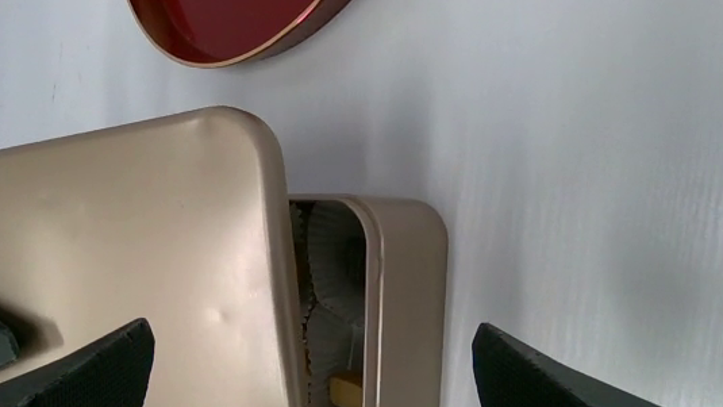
[request] Relative to the TCP, is the lid at [154, 219] off to the right?
[reply] No.
[request] The red round plate at [242, 3]: nearer than 0.4m to the end effector's fingertips?
[reply] Yes.
[request] What forward distance along the approach axis separates the fingertips from the lid at [154, 219]?
[reply] About 0.063m.
